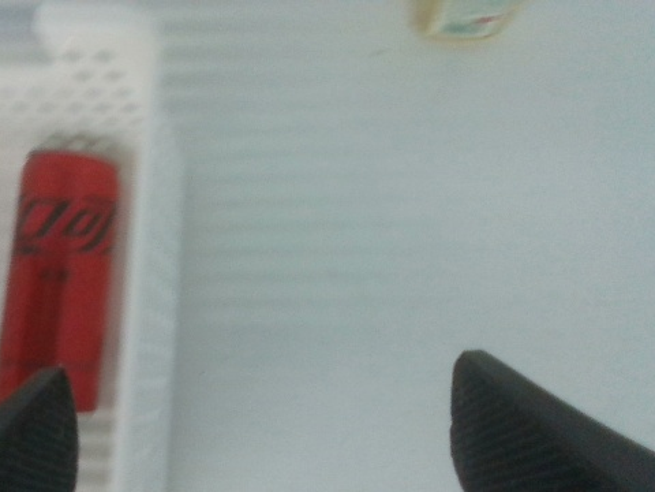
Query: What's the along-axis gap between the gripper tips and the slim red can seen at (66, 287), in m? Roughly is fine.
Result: roughly 0.19m
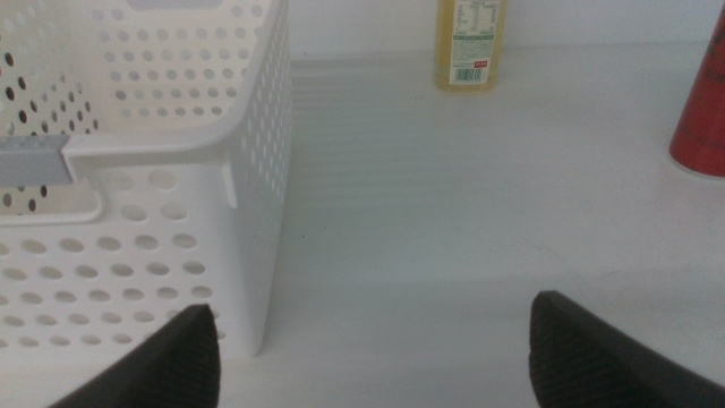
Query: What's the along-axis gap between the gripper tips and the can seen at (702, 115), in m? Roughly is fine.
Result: roughly 0.27m
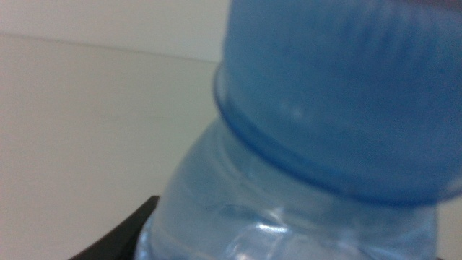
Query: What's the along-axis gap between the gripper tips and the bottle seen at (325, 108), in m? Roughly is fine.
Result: roughly 0.19m
